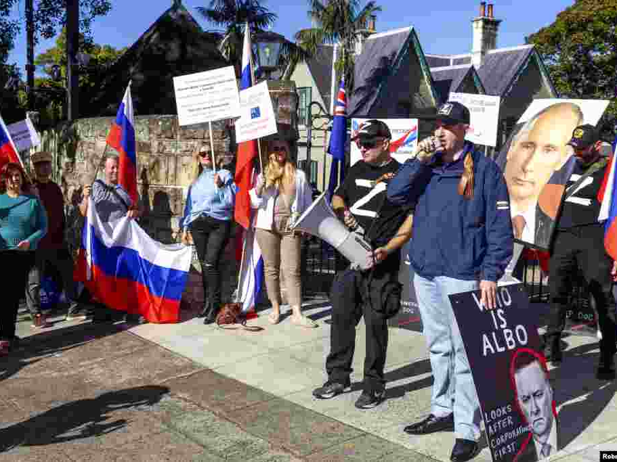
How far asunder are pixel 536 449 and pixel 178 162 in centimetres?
564

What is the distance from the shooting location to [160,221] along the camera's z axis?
9.06m

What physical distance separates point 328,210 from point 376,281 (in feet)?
1.94

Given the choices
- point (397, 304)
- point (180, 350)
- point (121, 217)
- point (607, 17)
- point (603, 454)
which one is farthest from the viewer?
point (607, 17)

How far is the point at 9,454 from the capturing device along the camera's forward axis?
16.1 ft

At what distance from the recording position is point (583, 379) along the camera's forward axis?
597 centimetres

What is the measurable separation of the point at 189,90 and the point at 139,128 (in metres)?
1.12

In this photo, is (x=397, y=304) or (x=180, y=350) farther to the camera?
(x=180, y=350)

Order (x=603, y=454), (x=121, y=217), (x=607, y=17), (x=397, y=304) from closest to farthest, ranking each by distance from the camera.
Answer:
(x=603, y=454) < (x=397, y=304) < (x=121, y=217) < (x=607, y=17)

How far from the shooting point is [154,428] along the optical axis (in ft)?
17.2

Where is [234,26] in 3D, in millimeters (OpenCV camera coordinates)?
(-3910, -10839, 41857)

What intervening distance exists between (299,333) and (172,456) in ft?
10.0

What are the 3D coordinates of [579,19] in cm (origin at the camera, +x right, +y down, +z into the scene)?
(1228, -958, 3554)

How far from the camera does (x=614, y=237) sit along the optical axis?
5.84m

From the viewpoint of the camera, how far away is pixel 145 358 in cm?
709

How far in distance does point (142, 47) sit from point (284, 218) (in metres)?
7.14

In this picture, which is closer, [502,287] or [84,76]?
[502,287]

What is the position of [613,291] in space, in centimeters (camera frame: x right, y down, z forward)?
(240, 47, 617)

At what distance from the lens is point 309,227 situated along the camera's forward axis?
5.40 meters

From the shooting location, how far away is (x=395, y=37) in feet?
118

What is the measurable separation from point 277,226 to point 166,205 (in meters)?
1.68

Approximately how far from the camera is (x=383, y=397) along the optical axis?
554 cm
